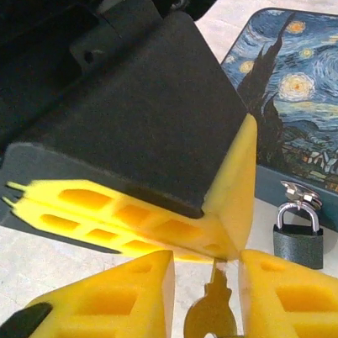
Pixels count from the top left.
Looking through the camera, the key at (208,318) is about 9.2 centimeters away.
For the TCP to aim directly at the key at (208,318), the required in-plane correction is 0.1 centimeters to the right and 1.2 centimeters down.
